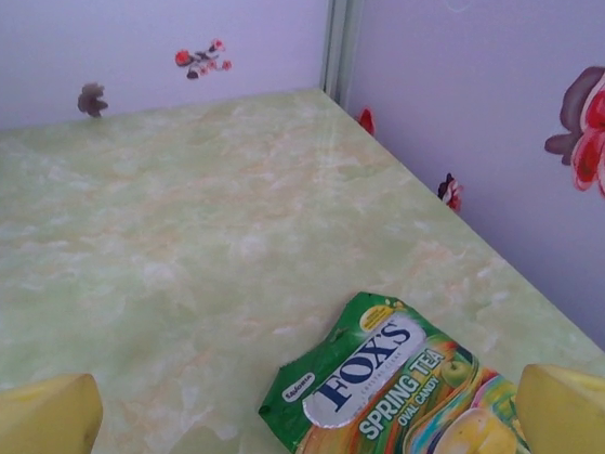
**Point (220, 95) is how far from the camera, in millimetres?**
556 millimetres

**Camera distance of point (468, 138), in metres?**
0.418 metres

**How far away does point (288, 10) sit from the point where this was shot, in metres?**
0.522 metres

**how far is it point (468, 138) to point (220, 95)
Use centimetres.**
31.8 centimetres

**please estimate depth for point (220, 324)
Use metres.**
0.299 metres

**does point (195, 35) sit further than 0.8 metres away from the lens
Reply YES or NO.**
NO

